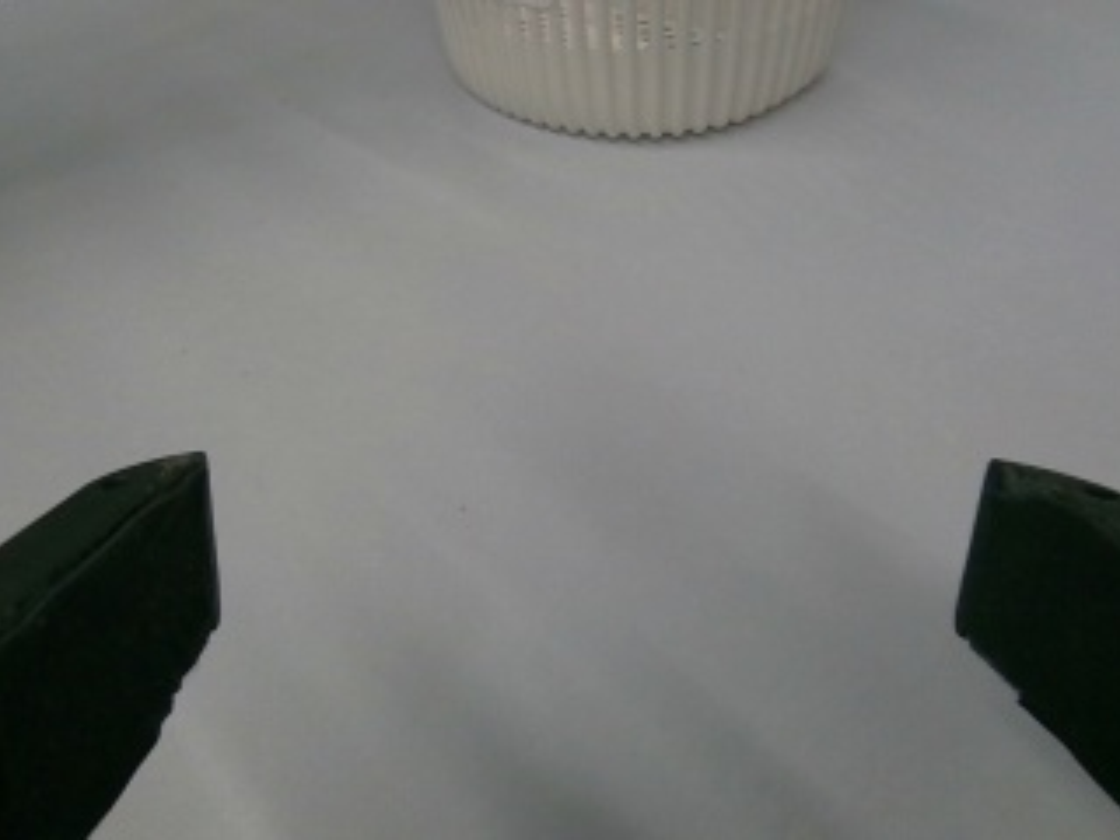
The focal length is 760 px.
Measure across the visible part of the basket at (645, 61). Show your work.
Actual size ≈ 12.7 cm
Edge pixels: (456, 70), (824, 70)
Size in the image = 824 - 456 = 368 px
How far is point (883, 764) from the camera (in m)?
0.123
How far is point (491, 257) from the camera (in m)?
0.224
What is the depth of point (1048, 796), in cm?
11.6
